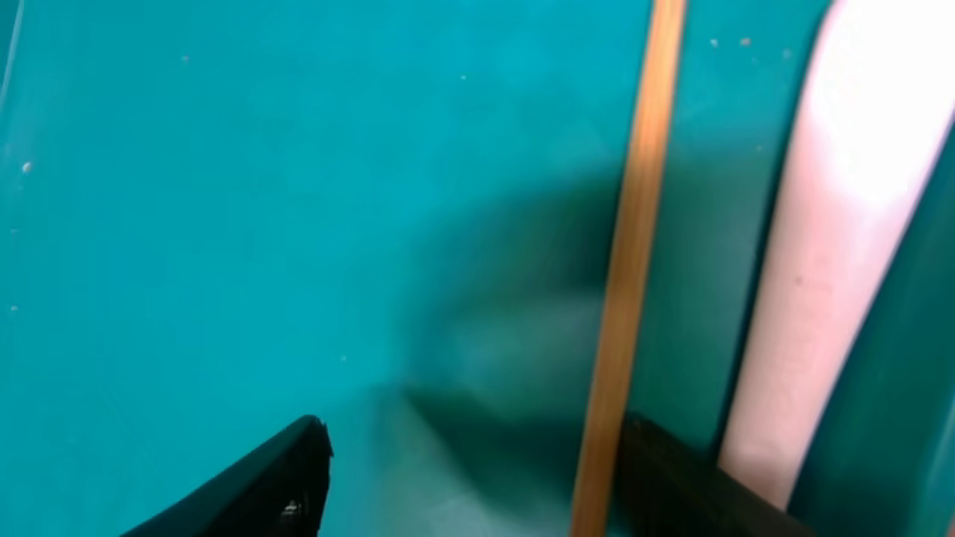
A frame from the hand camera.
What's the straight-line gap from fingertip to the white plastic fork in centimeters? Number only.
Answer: 8.0
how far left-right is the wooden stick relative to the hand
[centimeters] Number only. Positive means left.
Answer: -3.4
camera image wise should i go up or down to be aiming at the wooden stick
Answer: up
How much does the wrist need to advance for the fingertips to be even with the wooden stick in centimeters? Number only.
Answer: 2.3
